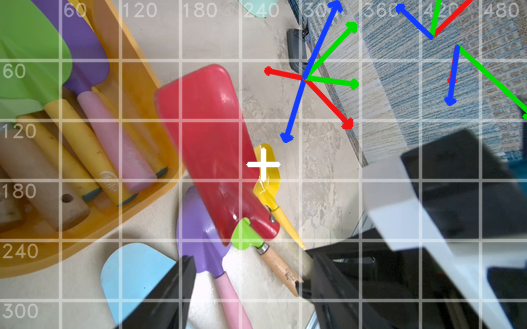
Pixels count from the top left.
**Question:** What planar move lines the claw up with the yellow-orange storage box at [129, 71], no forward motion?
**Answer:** left 0.133 m / up 0.078 m

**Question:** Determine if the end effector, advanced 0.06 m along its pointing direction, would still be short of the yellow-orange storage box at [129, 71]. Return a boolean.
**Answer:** true

